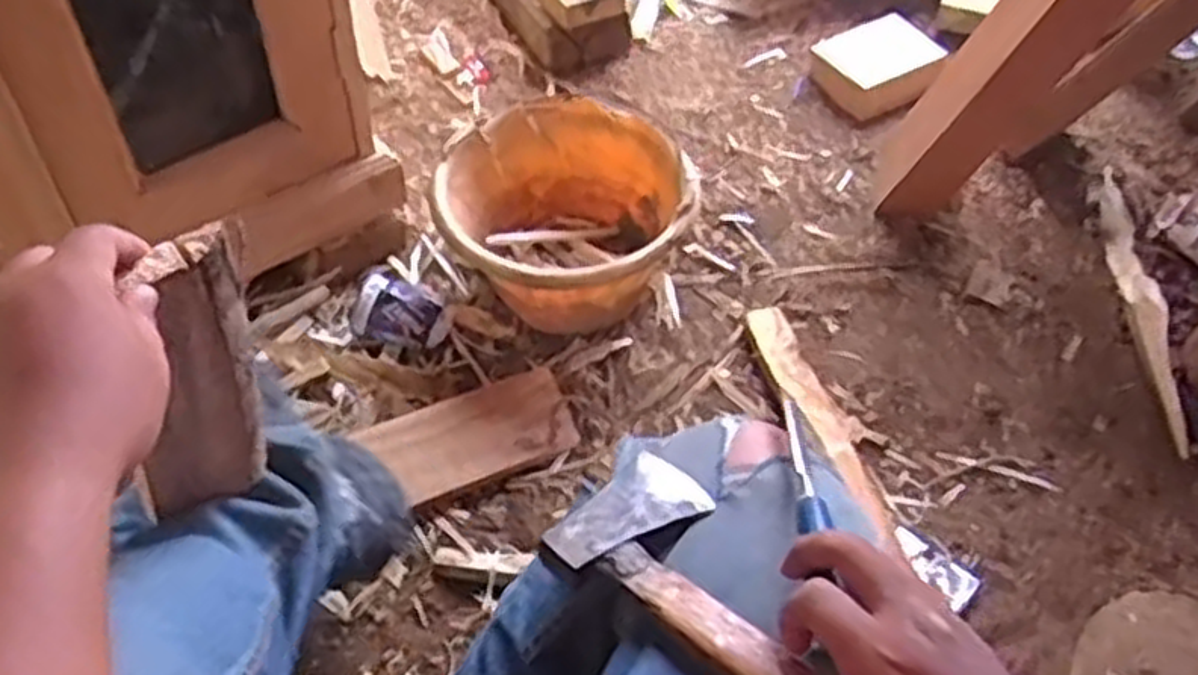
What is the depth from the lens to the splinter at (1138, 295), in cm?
109.5
